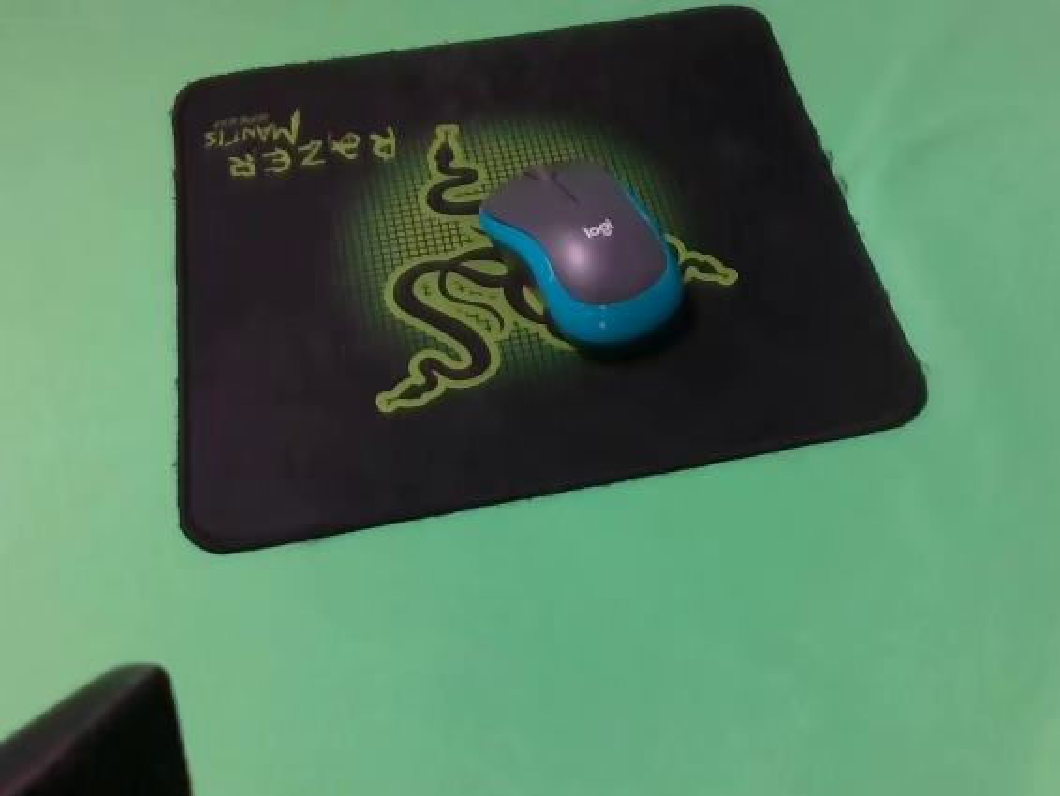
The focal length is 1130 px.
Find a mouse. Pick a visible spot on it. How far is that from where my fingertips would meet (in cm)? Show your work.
Where the fingertips would meet: pixel (641, 732), depth ≈ 12.4 cm
Mouse: pixel (596, 253), depth ≈ 41.6 cm
Forward = object depth − fingertip depth = 41.6 − 12.4 = 29.2 cm
Right of the fingertips ≈ -0.8 cm
Down from the fingertips ≈ -10.4 cm
Straight-line distance = √(forward² + right² + down²) = √(29.2² + (-0.8)² + (-10.4)²) = 31.0 cm
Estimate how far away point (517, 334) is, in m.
0.441
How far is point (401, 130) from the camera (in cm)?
50.0
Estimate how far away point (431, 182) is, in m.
0.483
